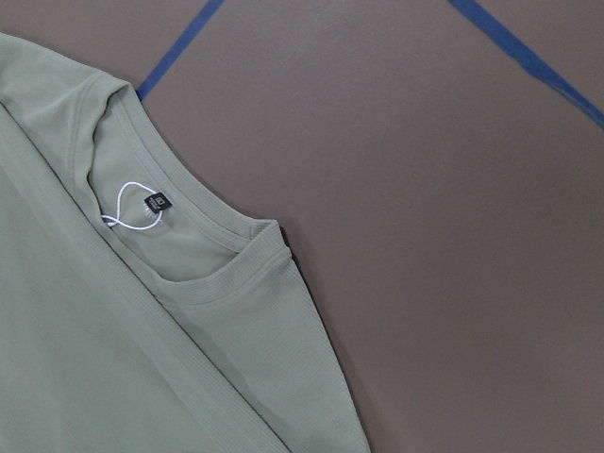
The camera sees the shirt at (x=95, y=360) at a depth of 34.4 centimetres.
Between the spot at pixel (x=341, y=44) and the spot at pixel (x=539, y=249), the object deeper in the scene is the spot at pixel (x=341, y=44).
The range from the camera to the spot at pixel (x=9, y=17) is 37.9 centimetres.
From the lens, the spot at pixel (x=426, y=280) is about 26.2 centimetres away.
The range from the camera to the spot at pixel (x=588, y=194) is 23.5 centimetres.
